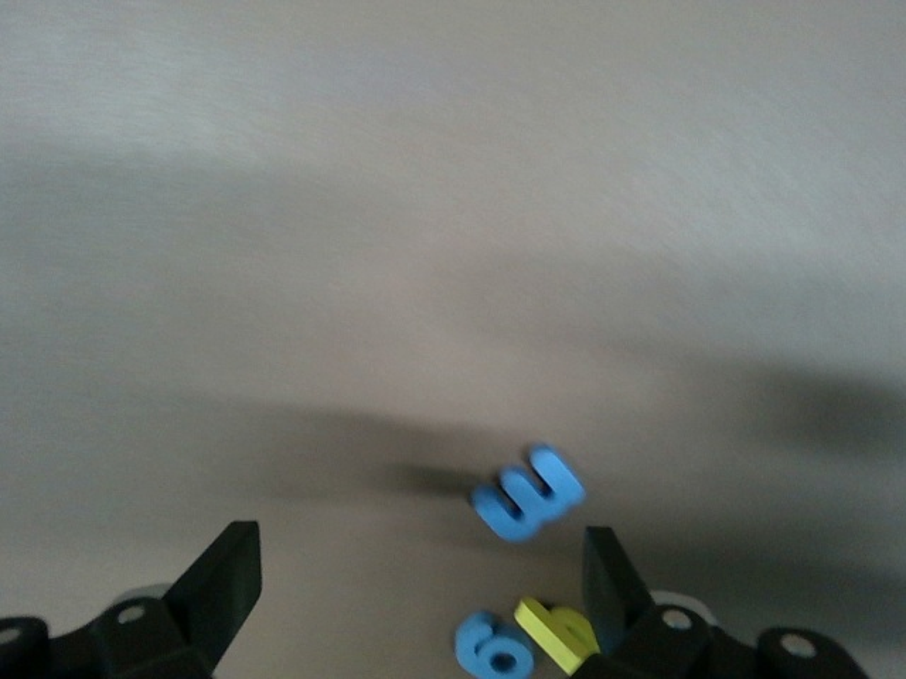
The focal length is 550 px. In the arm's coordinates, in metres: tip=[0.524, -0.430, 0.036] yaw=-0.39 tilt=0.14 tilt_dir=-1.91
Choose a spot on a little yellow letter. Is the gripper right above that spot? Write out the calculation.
Little yellow letter: pixel (555, 633)
Where the gripper would land: (429, 483)
Offset right in the image ~ 0.047 m
Offset up in the image ~ -0.056 m
Image right, in the arm's axes = (cos(yaw), sin(yaw)) = (cos(-0.39), sin(-0.39)) = (0.925, -0.380)
Image up, in the arm's axes = (-sin(yaw), cos(yaw)) = (0.380, 0.925)
Move = offset right * image right + offset up * image up = 0.047 * (0.925, -0.380) + (-0.056) * (0.380, 0.925) = (0.022, -0.070) m
Goal = tip + move = (0.524, -0.430) + (0.022, -0.070) = (0.546, -0.500) m
Length of the move = sqrt(0.022**2 + (-0.070)**2) = 0.073 m
Lined up (within 0.02 m)? 0.073 >= 0.02, so no
